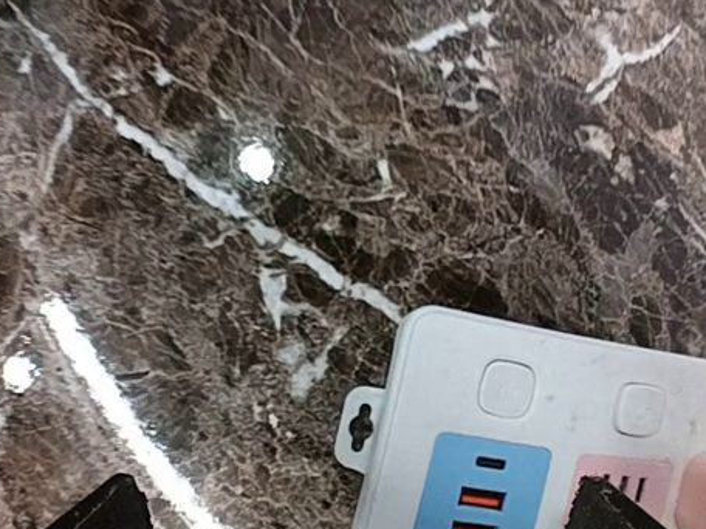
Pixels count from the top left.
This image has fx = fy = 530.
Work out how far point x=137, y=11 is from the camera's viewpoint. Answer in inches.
7.7
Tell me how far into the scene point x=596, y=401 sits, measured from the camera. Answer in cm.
13.5
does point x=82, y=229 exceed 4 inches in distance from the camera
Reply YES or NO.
YES.
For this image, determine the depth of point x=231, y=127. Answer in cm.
18.4
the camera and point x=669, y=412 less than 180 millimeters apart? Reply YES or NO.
YES.
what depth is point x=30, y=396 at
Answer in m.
0.165
